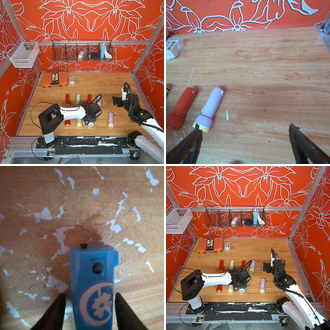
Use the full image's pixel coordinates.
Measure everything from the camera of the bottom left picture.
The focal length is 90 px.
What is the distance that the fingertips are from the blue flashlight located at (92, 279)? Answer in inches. 1.7
